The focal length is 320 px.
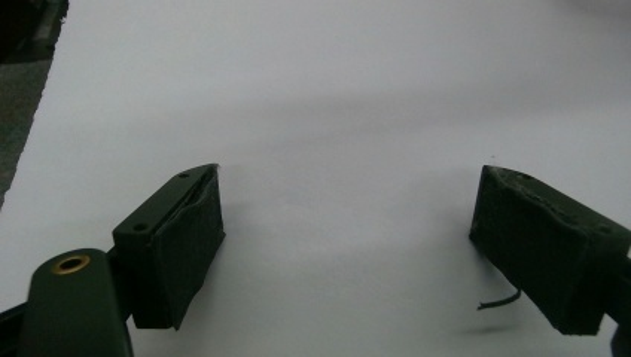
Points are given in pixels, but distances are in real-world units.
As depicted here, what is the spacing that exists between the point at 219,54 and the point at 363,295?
5.19 inches

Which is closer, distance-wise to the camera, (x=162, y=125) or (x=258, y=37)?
(x=162, y=125)

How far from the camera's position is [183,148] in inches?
4.95

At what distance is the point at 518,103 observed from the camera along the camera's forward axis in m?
0.142

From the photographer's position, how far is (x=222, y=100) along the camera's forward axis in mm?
149

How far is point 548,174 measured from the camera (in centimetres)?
12.6

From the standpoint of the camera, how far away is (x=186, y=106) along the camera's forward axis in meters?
0.148

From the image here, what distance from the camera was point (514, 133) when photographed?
0.444ft

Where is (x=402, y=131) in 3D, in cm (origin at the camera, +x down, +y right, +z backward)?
(-2.0, 3.7, -13.8)

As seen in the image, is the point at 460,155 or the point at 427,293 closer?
the point at 427,293

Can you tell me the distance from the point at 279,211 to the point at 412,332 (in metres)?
0.061

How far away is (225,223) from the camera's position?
0.340 feet

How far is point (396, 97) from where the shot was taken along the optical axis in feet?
0.480

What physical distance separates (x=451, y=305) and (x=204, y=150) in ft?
0.340

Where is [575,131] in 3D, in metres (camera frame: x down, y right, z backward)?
(-0.020, 0.109, -0.134)

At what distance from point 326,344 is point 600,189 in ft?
0.384

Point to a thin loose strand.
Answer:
(497,304)

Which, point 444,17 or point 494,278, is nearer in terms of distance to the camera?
point 494,278
